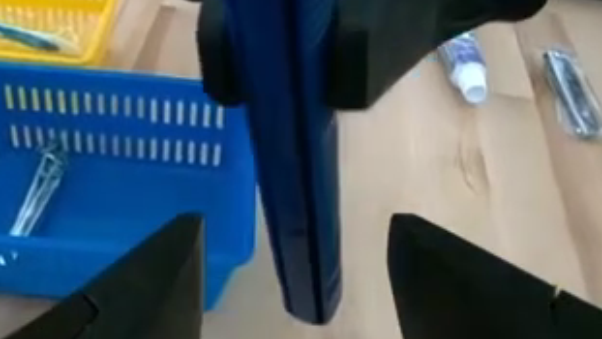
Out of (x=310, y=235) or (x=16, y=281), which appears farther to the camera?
(x=16, y=281)

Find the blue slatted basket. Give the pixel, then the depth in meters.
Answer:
(72, 171), 0.336 meters

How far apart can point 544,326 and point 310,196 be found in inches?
1.26

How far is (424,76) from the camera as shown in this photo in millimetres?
450

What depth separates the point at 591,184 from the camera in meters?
0.395

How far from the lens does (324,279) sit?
4.12 inches

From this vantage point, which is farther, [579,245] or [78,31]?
[78,31]

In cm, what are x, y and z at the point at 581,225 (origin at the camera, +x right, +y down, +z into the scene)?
(15.7, 3.1, 37.0)

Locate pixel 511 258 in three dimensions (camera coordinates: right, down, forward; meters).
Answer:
(0.110, 0.047, 0.345)

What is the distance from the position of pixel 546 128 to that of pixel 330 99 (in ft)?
1.278

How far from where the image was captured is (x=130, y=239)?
313 millimetres

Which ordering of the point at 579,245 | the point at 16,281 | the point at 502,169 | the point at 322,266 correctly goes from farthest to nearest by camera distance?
the point at 502,169 → the point at 579,245 → the point at 16,281 → the point at 322,266

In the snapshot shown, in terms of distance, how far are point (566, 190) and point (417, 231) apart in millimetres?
322

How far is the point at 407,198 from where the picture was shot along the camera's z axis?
0.365 m

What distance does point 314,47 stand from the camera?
0.067 metres

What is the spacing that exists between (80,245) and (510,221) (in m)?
0.237

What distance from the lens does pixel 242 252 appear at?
254 mm

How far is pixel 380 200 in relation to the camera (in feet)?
1.182
